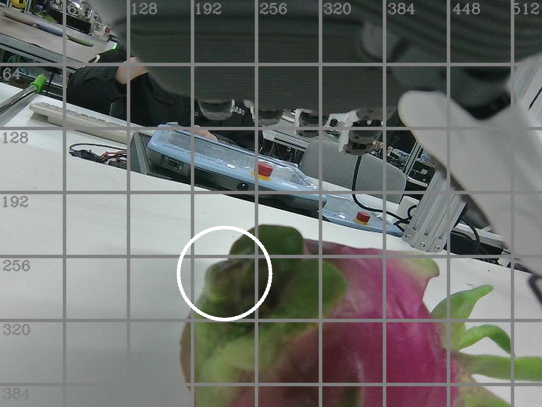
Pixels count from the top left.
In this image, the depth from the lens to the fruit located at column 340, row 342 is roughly 13 cm.
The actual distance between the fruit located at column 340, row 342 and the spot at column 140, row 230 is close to 26 cm.
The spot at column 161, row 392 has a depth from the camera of 20 cm.
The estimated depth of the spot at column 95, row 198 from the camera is 38 cm.
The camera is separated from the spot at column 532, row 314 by 55 cm.
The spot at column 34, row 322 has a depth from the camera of 21 cm.
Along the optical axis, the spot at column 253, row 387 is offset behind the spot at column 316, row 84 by 4 cm.
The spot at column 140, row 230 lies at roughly 35 cm from the camera.
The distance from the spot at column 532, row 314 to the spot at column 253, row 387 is 57 cm.
